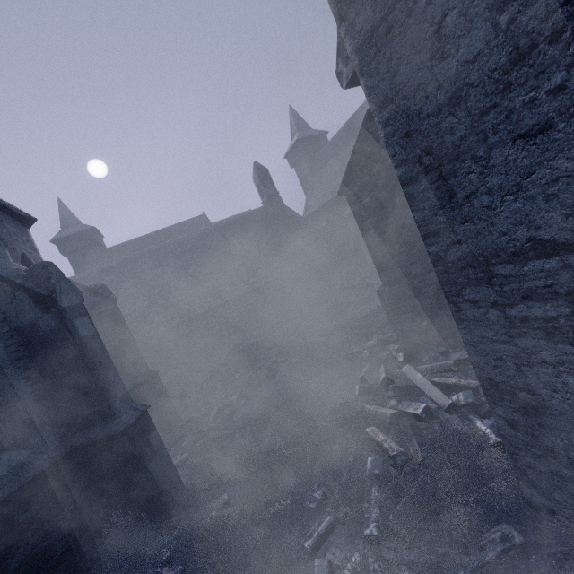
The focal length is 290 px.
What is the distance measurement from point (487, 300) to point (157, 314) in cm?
1874

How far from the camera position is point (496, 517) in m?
3.51

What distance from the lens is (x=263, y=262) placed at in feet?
70.0

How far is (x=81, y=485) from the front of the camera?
16.8ft

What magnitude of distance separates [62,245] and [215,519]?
1388 inches

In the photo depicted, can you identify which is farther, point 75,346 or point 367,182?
point 367,182

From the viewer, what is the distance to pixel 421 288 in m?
6.54

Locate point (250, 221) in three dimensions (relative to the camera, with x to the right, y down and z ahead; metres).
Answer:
(-3.19, -5.71, 25.22)

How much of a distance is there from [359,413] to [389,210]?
14.3 ft

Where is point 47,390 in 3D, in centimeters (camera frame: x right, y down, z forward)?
(-436, 189, 524)

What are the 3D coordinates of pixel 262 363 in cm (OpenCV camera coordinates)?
(-105, 327, 1223)

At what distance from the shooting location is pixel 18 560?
4215mm

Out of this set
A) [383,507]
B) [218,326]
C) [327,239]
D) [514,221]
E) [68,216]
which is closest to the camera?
[514,221]

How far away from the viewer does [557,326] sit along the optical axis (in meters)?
2.32

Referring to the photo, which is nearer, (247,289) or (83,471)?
(83,471)

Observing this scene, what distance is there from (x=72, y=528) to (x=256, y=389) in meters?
5.95

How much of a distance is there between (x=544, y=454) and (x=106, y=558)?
685 cm

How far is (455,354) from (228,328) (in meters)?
14.8

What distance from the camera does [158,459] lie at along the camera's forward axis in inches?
219

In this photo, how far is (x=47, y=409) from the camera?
5.16m

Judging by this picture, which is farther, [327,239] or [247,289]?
[327,239]

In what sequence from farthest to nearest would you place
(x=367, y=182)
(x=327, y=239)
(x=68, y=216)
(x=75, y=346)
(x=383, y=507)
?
(x=68, y=216)
(x=327, y=239)
(x=367, y=182)
(x=75, y=346)
(x=383, y=507)

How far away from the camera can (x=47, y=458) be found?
492 cm
